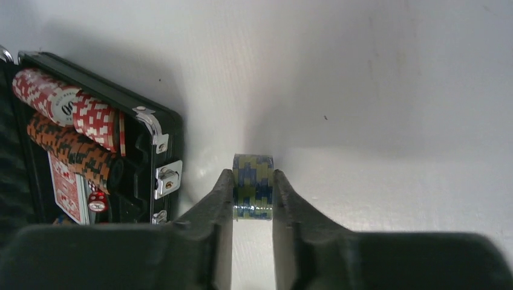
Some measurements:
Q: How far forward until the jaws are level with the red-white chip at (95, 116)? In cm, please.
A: 7 cm from the fingertips.
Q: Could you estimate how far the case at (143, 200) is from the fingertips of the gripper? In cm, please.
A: The case at (143, 200) is 11 cm away.
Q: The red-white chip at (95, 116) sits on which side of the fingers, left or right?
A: Should be left.
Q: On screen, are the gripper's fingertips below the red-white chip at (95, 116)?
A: Yes.
